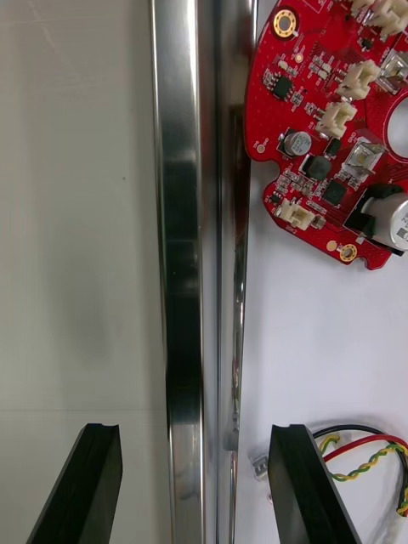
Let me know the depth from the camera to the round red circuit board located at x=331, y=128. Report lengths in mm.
It's roughly 90 mm from the lens.
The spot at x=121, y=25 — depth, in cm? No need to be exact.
The spot at x=121, y=25 sits about 10 cm away.
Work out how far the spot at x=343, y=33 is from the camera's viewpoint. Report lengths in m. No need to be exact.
Somewhere near 0.09 m.
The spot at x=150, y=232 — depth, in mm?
It's 115 mm away.
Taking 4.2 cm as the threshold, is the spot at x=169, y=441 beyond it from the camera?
yes
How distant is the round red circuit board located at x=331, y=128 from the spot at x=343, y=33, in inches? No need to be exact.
Looks like 1 in.
